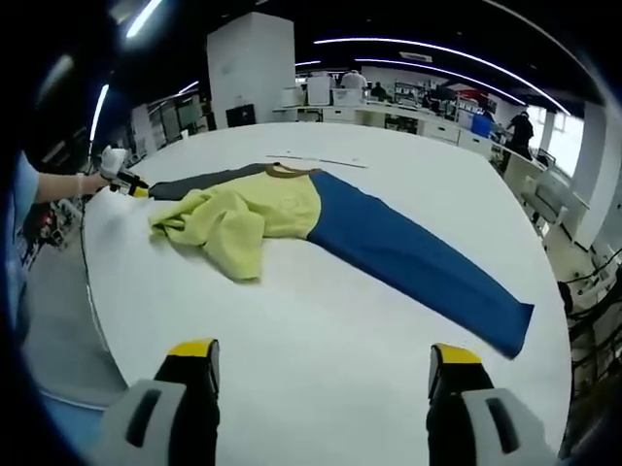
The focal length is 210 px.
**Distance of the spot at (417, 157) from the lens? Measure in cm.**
roughly 51.8cm

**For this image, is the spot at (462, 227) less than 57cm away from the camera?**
yes

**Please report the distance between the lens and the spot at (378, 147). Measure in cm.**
roughly 58.1cm

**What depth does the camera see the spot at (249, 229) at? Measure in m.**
roughly 0.234m

